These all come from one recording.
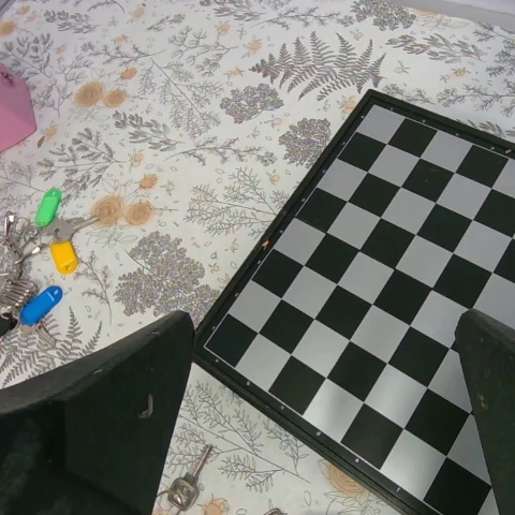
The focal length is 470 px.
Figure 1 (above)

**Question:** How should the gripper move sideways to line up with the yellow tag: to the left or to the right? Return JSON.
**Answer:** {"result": "left"}

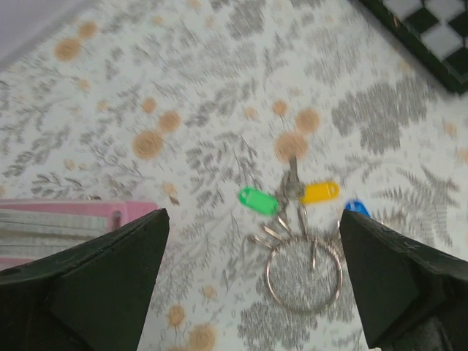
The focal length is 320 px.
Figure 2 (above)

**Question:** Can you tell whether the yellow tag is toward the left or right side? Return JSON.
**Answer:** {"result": "right"}

